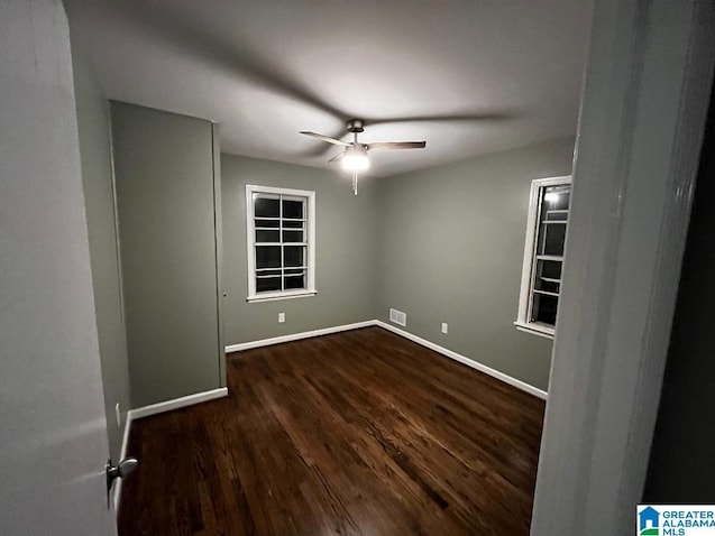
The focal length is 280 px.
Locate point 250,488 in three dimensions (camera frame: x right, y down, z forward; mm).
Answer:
(-633, 1311, 1680)

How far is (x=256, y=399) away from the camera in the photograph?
258 cm

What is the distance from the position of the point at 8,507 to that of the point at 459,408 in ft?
9.06

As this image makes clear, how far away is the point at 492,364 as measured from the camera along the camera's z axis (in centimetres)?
315

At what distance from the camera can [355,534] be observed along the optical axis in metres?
1.43

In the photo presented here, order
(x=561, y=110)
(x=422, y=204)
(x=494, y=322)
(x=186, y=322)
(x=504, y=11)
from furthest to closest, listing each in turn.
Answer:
(x=422, y=204)
(x=494, y=322)
(x=186, y=322)
(x=561, y=110)
(x=504, y=11)

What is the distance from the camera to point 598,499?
42cm

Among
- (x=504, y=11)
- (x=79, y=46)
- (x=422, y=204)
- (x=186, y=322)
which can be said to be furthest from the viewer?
(x=422, y=204)

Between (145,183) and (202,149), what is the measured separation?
1.64ft

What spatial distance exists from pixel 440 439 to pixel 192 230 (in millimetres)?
2565

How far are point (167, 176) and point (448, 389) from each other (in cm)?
315

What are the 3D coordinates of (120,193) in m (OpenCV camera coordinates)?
(-1.72, -0.54, 2.05)

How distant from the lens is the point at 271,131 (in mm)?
2521

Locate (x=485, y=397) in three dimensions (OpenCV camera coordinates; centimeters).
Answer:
(123, 125, 272)

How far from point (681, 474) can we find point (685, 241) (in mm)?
357

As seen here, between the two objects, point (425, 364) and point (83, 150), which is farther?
point (425, 364)

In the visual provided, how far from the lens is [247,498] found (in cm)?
161

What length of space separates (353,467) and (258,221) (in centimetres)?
295

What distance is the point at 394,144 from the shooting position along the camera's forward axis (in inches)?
84.0

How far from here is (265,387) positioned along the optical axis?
2.79 meters

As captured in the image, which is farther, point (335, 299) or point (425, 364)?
point (335, 299)

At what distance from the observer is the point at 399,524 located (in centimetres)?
149
